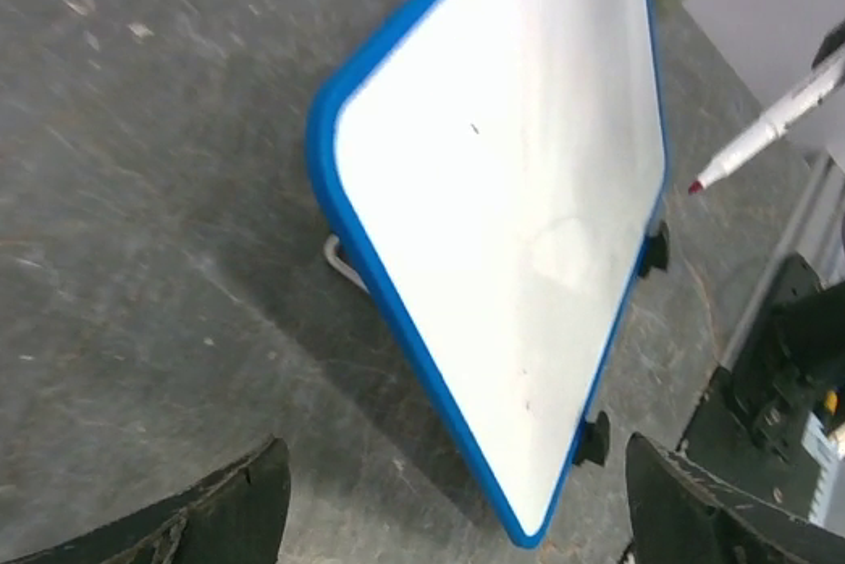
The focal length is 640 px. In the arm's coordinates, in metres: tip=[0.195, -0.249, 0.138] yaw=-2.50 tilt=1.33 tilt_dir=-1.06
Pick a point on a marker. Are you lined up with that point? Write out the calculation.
Marker: pixel (831, 73)
Going straight down, the gripper lands at: (301, 544)
Gap right in the picture: about 0.114 m
Gap up in the picture: about 0.136 m
Picture right, in the arm's axes = (cos(yaw), sin(yaw)) = (cos(-2.50), sin(-2.50)) = (-0.801, -0.598)
Picture up, in the arm's axes = (-sin(yaw), cos(yaw)) = (0.598, -0.801)
Move = gap right * picture right + gap up * picture up = 0.114 * (-0.801, -0.598) + 0.136 * (0.598, -0.801) = (-0.010, -0.177) m
New position = tip + move = (0.195, -0.249) + (-0.010, -0.177) = (0.185, -0.426) m
Distance to move = sqrt((-0.010)^2 + (-0.177)^2) = 0.177 m
Lined up (within 0.02 m)? 0.177 >= 0.02, so no
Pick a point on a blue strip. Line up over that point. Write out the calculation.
Blue strip: pixel (349, 78)
Going straight down, the gripper lands at: (301, 544)
Gap right in the picture: about -0.039 m, after correcting for the viewing angle (in raw pixels, the point is right of the landing spot)
Gap up in the picture: about 0.083 m
Picture right, in the arm's axes = (cos(yaw), sin(yaw)) = (cos(-2.50), sin(-2.50)) = (-0.801, -0.598)
Picture up, in the arm's axes = (-sin(yaw), cos(yaw)) = (0.598, -0.801)
Move = gap right * picture right + gap up * picture up = -0.039 * (-0.801, -0.598) + 0.083 * (0.598, -0.801) = (0.081, -0.043) m
New position = tip + move = (0.195, -0.249) + (0.081, -0.043) = (0.276, -0.292) m
Distance to move = sqrt(0.081^2 + (-0.043)^2) = 0.092 m
Lined up to begin with (within 0.02 m)? 0.092 >= 0.02, so no
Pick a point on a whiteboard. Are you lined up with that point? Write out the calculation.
Whiteboard: pixel (485, 143)
Going straight down, the gripper lands at: (301, 544)
Gap right in the picture: about 0.017 m
Gap up in the picture: about 0.116 m
Picture right, in the arm's axes = (cos(yaw), sin(yaw)) = (cos(-2.50), sin(-2.50)) = (-0.801, -0.598)
Picture up, in the arm's axes = (-sin(yaw), cos(yaw)) = (0.598, -0.801)
Move = gap right * picture right + gap up * picture up = 0.017 * (-0.801, -0.598) + 0.116 * (0.598, -0.801) = (0.056, -0.103) m
New position = tip + move = (0.195, -0.249) + (0.056, -0.103) = (0.251, -0.352) m
Distance to move = sqrt(0.056^2 + (-0.103)^2) = 0.117 m
Lined up (within 0.02 m)? 0.117 >= 0.02, so no
